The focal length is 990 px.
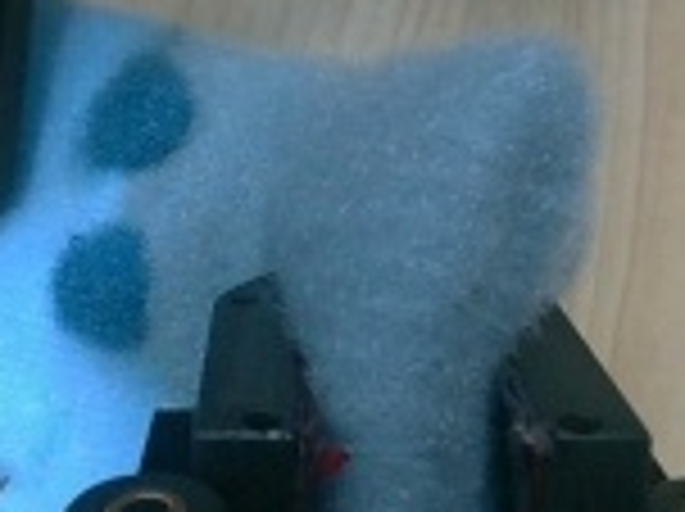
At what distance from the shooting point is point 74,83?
0.101 m

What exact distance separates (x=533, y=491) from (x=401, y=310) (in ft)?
0.059

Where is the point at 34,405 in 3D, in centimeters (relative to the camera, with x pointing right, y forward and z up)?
(-3.1, 9.8, -1.5)

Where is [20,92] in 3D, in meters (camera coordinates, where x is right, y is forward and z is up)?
(-0.031, 0.093, 0.015)

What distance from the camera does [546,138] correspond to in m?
0.086

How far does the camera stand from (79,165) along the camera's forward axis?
100mm

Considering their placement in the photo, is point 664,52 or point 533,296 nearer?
point 533,296

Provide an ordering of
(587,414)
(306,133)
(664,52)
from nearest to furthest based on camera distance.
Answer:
(587,414) < (306,133) < (664,52)

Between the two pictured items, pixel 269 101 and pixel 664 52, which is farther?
pixel 664 52

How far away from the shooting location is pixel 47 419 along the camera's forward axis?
9.8 cm

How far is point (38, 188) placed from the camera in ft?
0.328

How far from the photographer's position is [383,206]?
86mm

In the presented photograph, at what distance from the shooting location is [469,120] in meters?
0.084

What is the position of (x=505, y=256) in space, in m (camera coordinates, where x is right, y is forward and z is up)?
(0.014, 0.085, 0.000)

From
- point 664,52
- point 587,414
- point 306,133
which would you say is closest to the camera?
point 587,414

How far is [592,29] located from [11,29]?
13.4cm

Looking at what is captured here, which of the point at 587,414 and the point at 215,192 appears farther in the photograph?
the point at 215,192

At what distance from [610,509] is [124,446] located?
0.161ft

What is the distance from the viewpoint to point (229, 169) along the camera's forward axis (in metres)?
0.099

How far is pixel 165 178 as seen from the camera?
9.9 centimetres

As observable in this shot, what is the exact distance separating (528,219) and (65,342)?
0.047 metres

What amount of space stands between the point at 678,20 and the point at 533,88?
0.398 feet

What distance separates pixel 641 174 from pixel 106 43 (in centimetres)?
11.2
